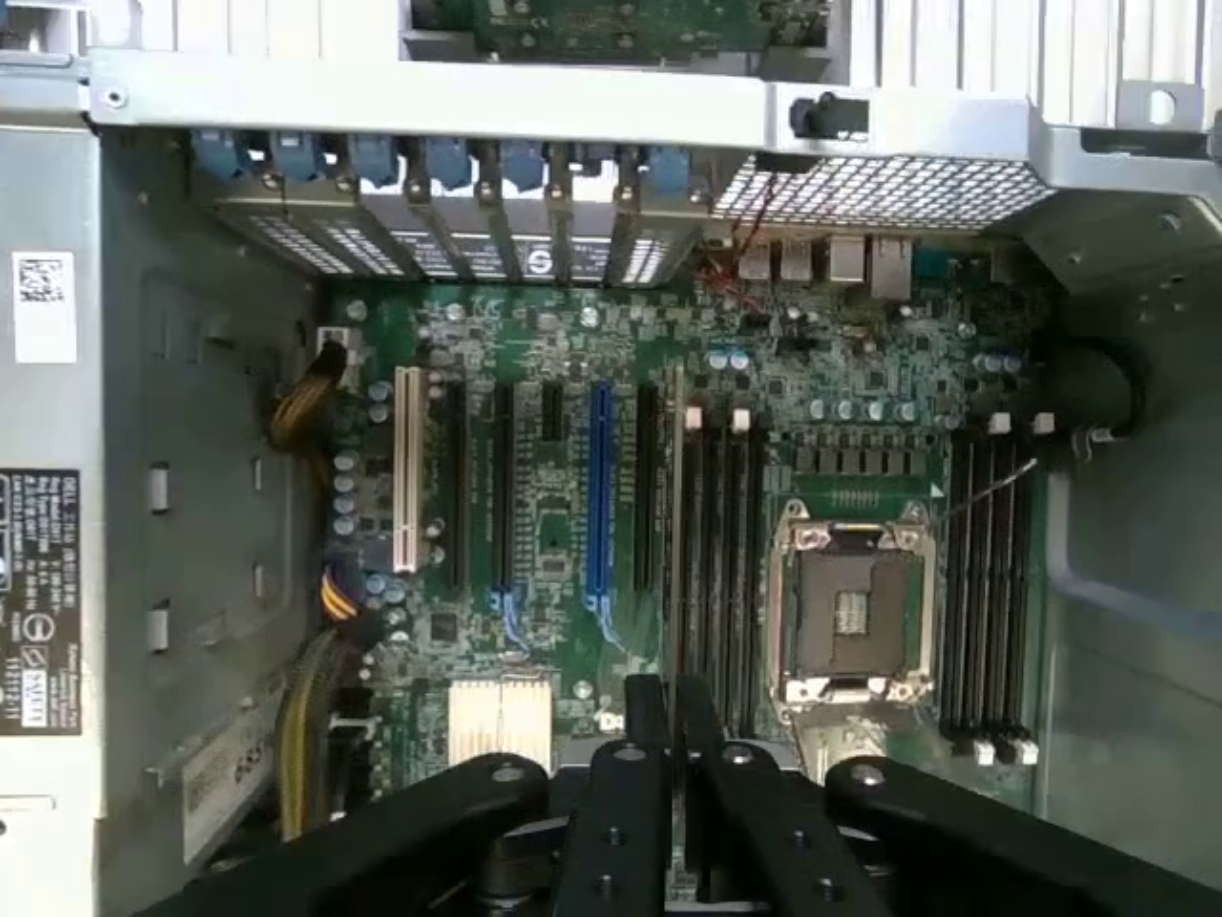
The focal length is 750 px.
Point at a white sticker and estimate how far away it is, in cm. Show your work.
Position in the image: (44, 276)
Endpoints: (43, 252), (46, 361)
Span in the image = √((46 − 43)² + (361 − 252)²) = 109 px
Actual span ≈ 2.5 cm
Distance = focal length × actual span ÷ span in the image = 750 × 2.5 ÷ 109 = 17.2 cm
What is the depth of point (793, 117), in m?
0.18
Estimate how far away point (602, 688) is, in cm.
33.6
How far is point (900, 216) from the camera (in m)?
0.28
